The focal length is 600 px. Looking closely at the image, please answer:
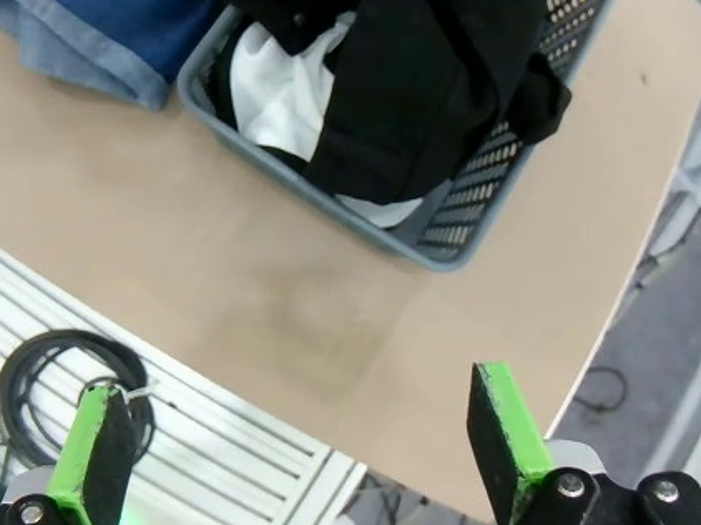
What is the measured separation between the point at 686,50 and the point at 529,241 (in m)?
0.29

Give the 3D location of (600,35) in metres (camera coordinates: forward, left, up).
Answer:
(0.540, -0.251, 0.223)

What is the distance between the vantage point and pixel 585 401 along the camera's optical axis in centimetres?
149.6

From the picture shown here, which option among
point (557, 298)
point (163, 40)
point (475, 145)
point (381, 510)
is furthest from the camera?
point (381, 510)

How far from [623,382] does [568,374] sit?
1.14 meters

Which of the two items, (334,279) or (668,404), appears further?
(668,404)

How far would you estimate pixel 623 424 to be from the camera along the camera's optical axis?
151.6 centimetres

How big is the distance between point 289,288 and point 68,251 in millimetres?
189

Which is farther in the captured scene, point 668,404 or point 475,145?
point 668,404

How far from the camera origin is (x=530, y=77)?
1.179 ft

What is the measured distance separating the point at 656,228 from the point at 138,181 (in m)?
1.45

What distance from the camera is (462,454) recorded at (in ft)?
1.70

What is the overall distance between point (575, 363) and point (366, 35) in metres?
0.37

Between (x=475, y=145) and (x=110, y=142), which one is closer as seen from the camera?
(x=475, y=145)

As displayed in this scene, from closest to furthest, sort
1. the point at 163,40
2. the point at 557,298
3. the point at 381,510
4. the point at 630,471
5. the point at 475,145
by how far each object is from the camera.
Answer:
the point at 475,145 → the point at 163,40 → the point at 557,298 → the point at 381,510 → the point at 630,471

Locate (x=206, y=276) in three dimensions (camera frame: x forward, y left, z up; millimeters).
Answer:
(486, 117, -12)

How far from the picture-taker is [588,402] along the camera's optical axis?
1498mm

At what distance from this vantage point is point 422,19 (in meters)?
0.32

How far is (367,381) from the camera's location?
0.51 m

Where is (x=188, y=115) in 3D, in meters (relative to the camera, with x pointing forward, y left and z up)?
(0.484, 0.135, 0.122)

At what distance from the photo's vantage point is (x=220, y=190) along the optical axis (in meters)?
0.49

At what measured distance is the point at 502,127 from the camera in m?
0.47

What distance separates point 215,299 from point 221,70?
0.619 ft
